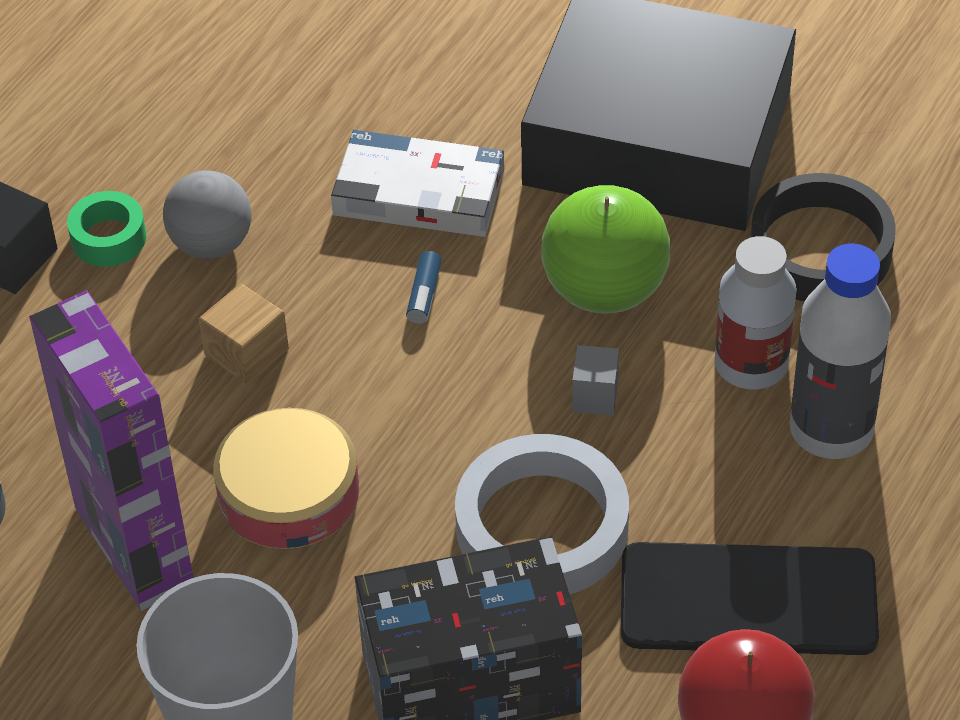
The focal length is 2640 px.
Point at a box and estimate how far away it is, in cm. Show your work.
Position in the image: (472, 637)
Opposite edges: (365, 665), (577, 621)
Size in the image = sqrt((577 - 365)**2 + (665 - 621)**2) = 217 px
True size ~ 12.4 cm
Distance from the camera = focal length * true size / size in the image = 2640 * 12.4 / 217 = 150.9 cm
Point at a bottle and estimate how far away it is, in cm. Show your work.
Position in the image: (755, 316)
Opposite edges: (718, 309), (793, 316)
Size in the image = sqrt((793 - 718)**2 + (316 - 309)**2) = 75 px
True size ~ 4.5 cm
Distance from the camera = focal length * true size / size in the image = 2640 * 4.5 / 75 = 158.4 cm
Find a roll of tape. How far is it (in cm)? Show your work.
Position in the image: (101, 212)
Opposite edges: (70, 236), (143, 221)
Size in the image = sqrt((143 - 70)**2 + (236 - 221)**2) = 75 px
True size ~ 4.7 cm
Distance from the camera = focal length * true size / size in the image = 2640 * 4.7 / 75 = 165.4 cm
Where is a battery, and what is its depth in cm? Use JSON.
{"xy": [423, 287], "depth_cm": 167.3}
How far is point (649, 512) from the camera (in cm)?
157.6
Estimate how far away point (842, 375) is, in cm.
153.5
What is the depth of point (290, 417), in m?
1.583
